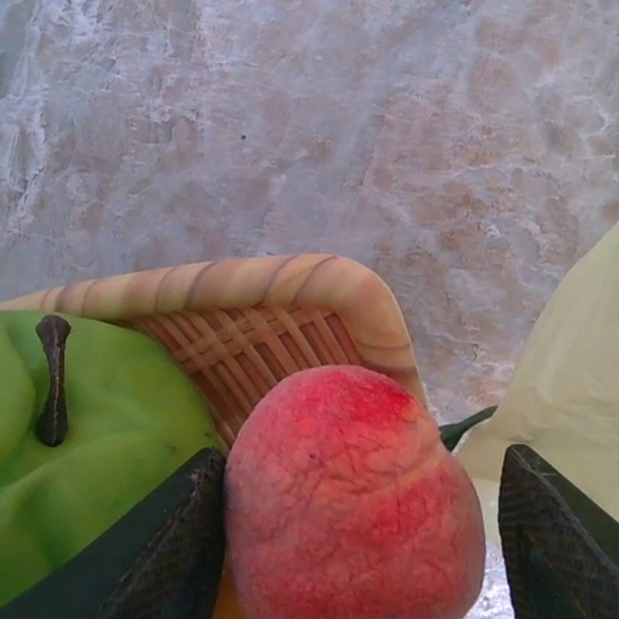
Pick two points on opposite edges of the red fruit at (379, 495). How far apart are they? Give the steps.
Physical span ≈ 3.9 cm
Endpoints: (227, 495), (476, 495)
Span in the image = 476 − 227 = 249 px
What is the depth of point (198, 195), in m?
0.149
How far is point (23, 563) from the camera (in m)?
0.072
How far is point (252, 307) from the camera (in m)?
0.113
